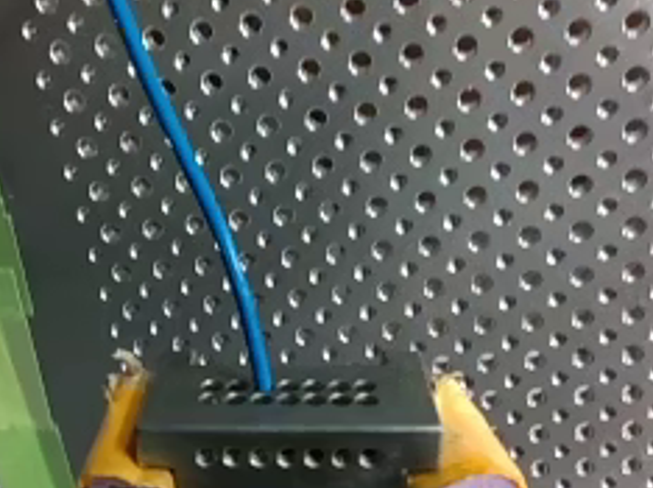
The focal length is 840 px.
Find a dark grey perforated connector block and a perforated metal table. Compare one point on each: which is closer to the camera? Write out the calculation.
Dark grey perforated connector block: pixel (294, 414), depth: about 11.7 cm
Perforated metal table: pixel (584, 218), depth: about 34.1 cm
Comparison: 11.7 < 34.1
Answer: dark grey perforated connector block
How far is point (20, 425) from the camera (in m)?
0.436
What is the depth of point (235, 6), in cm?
32.4
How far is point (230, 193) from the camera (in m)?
0.360
